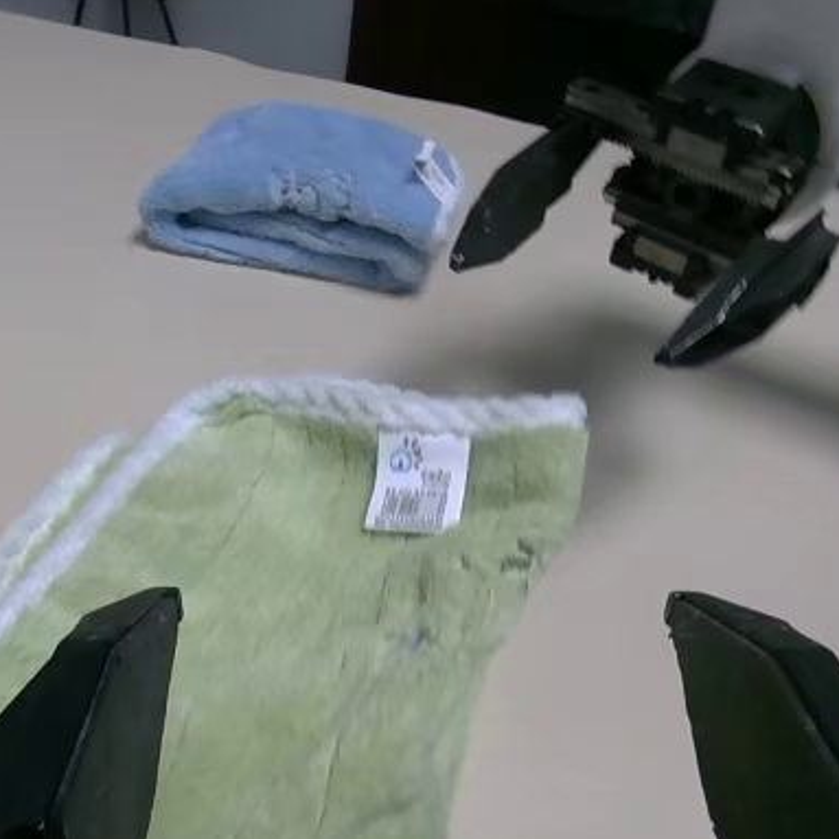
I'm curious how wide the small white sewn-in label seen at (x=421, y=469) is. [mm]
approx. 26 mm
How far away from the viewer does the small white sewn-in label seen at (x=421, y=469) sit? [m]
approx. 0.242 m
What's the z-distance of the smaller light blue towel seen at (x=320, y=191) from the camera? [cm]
approx. 43.7 cm
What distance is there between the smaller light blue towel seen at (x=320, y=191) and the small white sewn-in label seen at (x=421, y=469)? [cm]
approx. 25.1 cm
